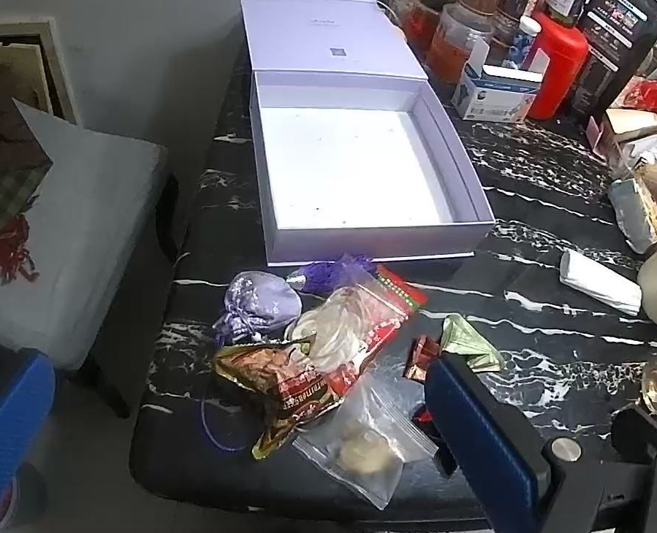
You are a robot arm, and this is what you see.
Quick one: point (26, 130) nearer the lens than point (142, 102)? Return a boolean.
True
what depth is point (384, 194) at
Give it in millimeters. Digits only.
483
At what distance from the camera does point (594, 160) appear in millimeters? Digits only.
629
